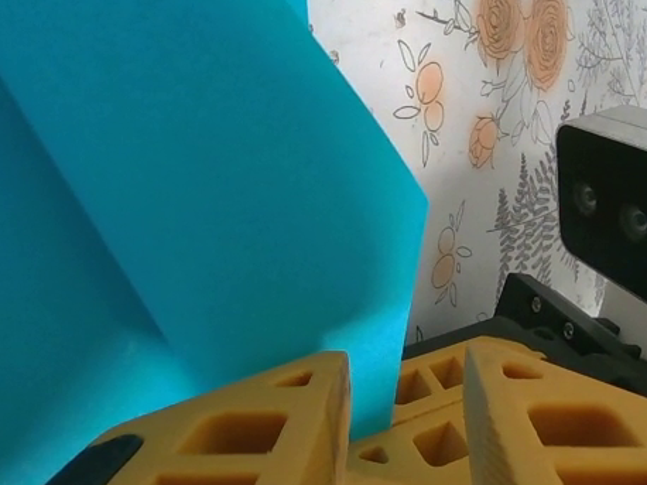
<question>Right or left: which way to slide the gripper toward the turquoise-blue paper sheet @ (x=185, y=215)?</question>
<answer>Left, as far as I can tell.</answer>
